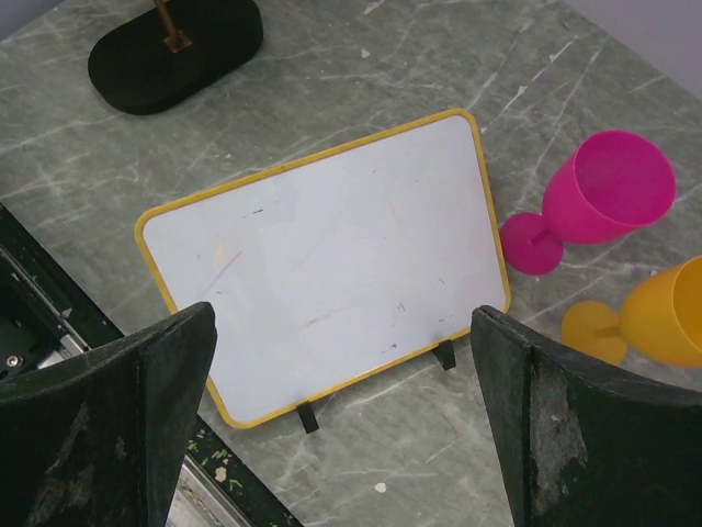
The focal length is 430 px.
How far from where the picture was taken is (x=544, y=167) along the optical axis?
521 millimetres

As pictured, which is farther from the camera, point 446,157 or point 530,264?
point 530,264

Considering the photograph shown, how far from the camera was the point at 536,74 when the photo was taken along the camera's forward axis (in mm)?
560

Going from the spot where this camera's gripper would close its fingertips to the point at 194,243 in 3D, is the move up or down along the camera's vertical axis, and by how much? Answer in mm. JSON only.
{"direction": "up", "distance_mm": 30}

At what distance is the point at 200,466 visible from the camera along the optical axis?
41.6 cm

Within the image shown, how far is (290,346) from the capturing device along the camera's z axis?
38.3 centimetres

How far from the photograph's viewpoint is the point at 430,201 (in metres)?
0.39

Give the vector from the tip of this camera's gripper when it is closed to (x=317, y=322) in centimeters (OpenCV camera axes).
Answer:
(-3.4, 3.8, 23.5)

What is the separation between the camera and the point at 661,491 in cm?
6.3

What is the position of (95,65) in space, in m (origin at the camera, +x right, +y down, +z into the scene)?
(-0.308, -0.228, 0.498)

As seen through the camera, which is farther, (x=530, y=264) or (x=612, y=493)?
(x=530, y=264)

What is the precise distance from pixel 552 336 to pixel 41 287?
0.54 metres

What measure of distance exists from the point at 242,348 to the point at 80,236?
0.24 meters

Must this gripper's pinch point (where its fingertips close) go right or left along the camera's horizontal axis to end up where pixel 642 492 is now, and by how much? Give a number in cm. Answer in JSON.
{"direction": "right", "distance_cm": 4.7}

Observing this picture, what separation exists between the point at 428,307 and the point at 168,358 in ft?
1.06

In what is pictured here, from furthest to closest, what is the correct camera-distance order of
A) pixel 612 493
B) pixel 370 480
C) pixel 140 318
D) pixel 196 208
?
pixel 140 318
pixel 370 480
pixel 196 208
pixel 612 493

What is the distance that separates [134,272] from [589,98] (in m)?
0.59

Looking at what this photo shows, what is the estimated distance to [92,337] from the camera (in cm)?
43.8

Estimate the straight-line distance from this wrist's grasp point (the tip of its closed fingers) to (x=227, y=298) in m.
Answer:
0.23

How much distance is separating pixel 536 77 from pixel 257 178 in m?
0.42

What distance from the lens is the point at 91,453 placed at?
0.08 metres

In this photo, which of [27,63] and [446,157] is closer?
[446,157]

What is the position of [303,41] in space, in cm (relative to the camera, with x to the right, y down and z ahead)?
(-7.2, -28.1, 55.0)

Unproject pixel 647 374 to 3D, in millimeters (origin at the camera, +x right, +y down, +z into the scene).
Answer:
(308, 122, 456)

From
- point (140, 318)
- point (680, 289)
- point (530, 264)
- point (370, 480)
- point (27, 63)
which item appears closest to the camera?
point (680, 289)

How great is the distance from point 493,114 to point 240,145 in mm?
311

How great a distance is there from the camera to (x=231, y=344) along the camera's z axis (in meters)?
0.37
